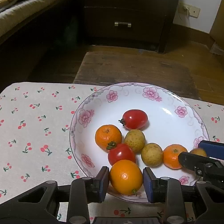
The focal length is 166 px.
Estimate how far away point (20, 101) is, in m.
0.25
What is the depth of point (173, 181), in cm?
10.0
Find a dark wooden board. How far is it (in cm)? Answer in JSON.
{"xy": [135, 67], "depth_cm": 36.9}
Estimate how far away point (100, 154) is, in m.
0.21
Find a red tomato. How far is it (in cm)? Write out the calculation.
Position in the image: (121, 154)
Edges: (107, 155), (133, 152)
Size in the image = √((133 − 107)² + (155 − 152)²) = 26 px
Real size ≈ 2.9 cm
Distance = focal length × real size / size in the image = 166 × 2.9 / 26 = 18.5 cm
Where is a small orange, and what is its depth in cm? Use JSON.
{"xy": [173, 156], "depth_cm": 19.5}
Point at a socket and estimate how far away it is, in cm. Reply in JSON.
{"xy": [189, 9], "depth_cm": 96.6}
